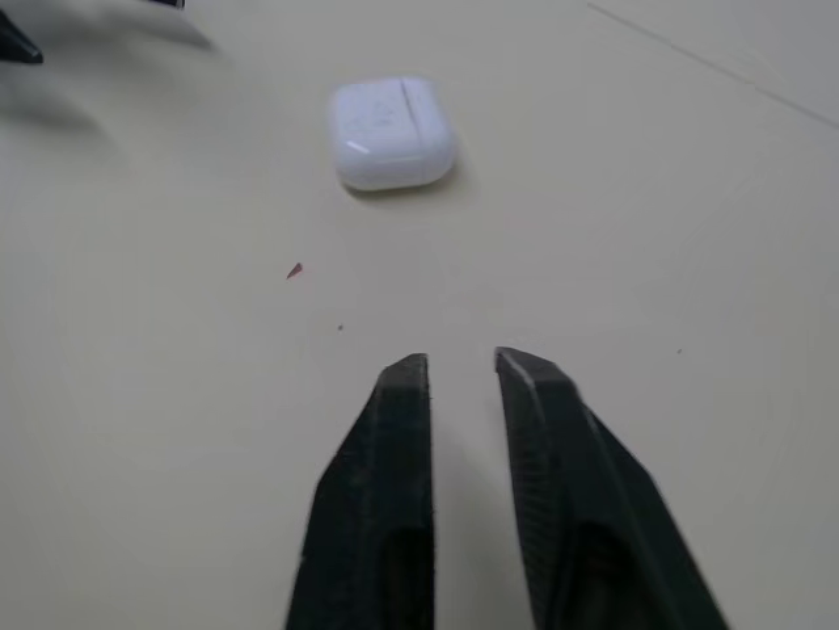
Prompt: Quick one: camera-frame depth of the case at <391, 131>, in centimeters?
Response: Roughly 18 centimeters.

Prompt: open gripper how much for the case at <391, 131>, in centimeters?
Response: 4 centimeters, roughly.

